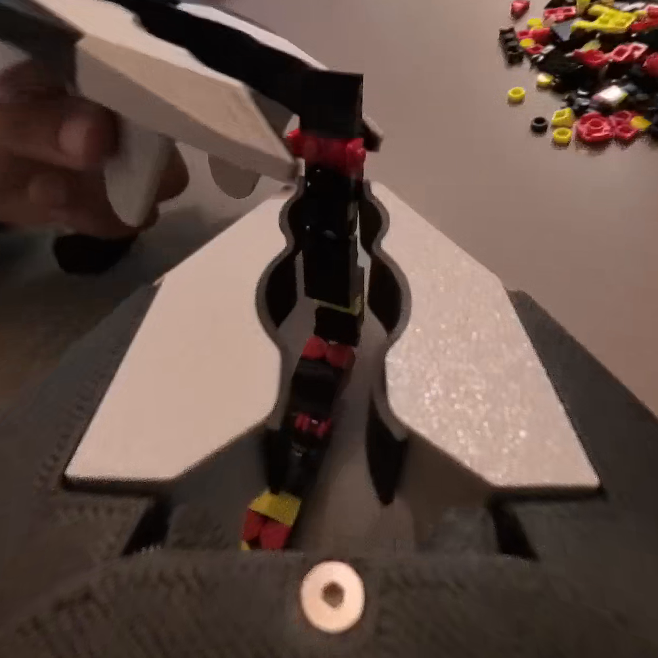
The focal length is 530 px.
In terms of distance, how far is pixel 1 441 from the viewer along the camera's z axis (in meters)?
0.07

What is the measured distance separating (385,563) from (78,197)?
0.632 ft

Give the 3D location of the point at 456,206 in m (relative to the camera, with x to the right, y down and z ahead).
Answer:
(0.055, -0.055, 0.223)

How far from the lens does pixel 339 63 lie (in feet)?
0.97

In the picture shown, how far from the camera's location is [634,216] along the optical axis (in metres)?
0.20

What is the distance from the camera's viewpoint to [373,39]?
11.85 inches

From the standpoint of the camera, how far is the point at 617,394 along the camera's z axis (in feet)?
0.25

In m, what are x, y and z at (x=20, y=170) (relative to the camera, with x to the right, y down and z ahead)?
(-0.124, -0.065, 0.205)

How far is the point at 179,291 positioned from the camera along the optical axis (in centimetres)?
9.4

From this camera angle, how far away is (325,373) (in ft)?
0.58

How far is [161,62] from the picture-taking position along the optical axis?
0.12m

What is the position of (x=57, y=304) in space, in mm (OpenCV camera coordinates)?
(-126, -15, 250)

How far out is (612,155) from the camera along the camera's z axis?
8.54 inches
